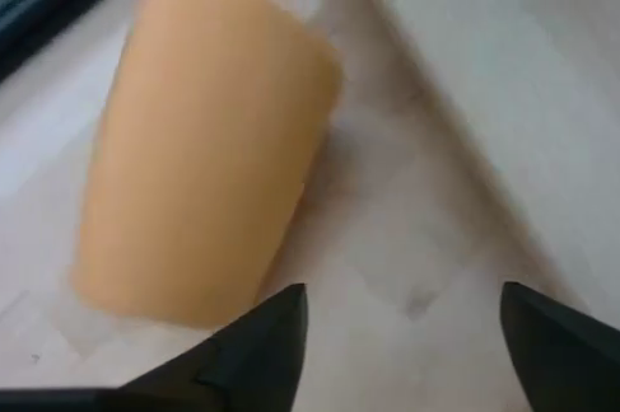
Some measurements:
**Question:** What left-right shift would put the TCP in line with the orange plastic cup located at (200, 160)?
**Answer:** It comes to 2.4 in left.

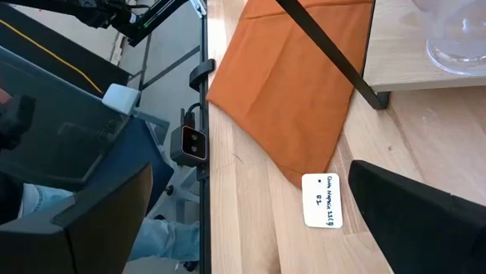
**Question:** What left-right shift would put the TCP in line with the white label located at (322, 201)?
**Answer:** It comes to 3.2 in right.

